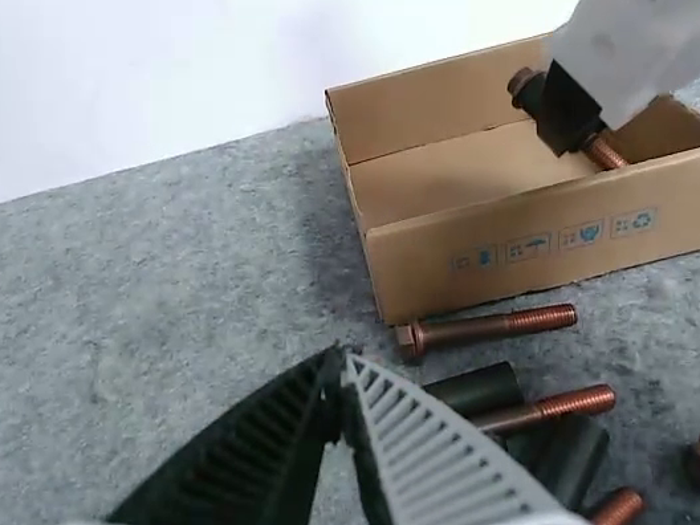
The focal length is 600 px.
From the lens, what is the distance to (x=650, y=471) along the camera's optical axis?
0.190 metres

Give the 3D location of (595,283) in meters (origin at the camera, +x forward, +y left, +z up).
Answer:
(0.256, -0.106, -0.009)

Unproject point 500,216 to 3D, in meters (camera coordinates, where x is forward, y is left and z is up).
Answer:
(0.228, -0.058, 0.018)

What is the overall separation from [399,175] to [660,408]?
192 mm

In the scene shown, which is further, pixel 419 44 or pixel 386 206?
pixel 419 44

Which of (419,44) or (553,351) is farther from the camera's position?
(419,44)

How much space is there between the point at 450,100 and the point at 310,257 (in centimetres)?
12.8

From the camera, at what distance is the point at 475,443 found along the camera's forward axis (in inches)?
3.75

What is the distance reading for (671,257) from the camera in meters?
0.258

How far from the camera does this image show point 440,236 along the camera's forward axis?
9.07 inches

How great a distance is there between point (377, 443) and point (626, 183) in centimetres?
17.4

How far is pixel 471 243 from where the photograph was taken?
23.5cm

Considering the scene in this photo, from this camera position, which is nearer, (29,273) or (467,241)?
(467,241)

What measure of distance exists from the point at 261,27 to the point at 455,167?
6.33 inches

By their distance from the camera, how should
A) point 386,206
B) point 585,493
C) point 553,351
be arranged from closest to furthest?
point 585,493
point 553,351
point 386,206

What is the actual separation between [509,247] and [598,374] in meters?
0.058

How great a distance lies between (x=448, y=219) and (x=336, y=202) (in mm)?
130

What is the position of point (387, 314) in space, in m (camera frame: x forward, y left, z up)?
(0.253, -0.016, -0.022)

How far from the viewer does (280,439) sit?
10.3cm

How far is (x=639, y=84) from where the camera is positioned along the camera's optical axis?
0.534ft

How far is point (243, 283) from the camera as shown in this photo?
0.306 m

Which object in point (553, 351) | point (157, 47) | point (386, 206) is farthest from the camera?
point (157, 47)

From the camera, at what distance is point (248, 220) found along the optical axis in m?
0.349
